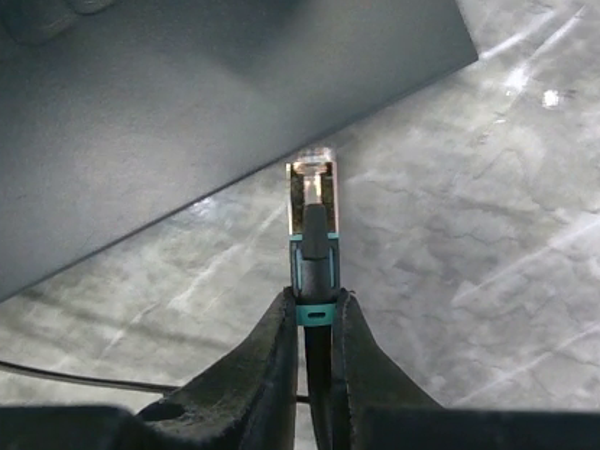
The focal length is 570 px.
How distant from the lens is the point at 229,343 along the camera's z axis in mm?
163

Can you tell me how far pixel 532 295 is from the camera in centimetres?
15.5

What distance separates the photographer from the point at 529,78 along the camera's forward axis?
0.465ft

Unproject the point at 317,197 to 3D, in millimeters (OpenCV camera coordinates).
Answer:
(4, -7, 141)

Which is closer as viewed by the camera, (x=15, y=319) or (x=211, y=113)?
(x=211, y=113)

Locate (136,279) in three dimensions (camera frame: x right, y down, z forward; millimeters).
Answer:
(-45, 15, 160)

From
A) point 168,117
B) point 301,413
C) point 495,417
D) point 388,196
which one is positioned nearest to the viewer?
point 495,417

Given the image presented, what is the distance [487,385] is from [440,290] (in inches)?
1.32

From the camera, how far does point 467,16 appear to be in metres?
0.139

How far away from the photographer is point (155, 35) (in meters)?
0.125

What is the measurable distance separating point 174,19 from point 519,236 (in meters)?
0.102

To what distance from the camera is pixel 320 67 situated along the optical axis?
131 mm

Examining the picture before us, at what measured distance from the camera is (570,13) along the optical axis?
0.137 m

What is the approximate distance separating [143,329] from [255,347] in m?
0.070

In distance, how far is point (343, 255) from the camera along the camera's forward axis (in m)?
0.155

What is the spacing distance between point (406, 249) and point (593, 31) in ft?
0.238

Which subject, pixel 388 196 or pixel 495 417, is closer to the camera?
pixel 495 417

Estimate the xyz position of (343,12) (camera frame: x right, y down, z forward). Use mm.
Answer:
(10, -48, 128)

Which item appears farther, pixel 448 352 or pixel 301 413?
pixel 448 352

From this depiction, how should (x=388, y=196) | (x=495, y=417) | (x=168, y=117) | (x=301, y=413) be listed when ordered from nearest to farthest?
(x=495, y=417) → (x=301, y=413) → (x=168, y=117) → (x=388, y=196)

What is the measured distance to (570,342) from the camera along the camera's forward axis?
0.158 meters

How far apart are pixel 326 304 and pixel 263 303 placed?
0.029m

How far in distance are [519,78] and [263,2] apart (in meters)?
0.067
